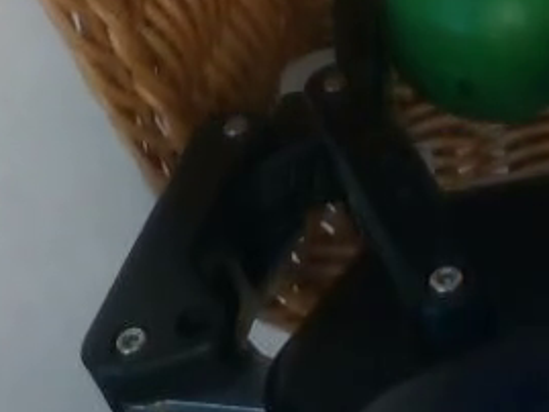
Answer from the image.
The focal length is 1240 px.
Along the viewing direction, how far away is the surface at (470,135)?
About 295mm
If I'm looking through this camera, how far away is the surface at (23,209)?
About 358mm
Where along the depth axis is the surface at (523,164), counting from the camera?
About 292mm
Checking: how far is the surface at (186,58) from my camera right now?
About 258mm
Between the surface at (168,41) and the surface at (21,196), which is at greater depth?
The surface at (21,196)
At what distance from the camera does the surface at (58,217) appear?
About 358mm
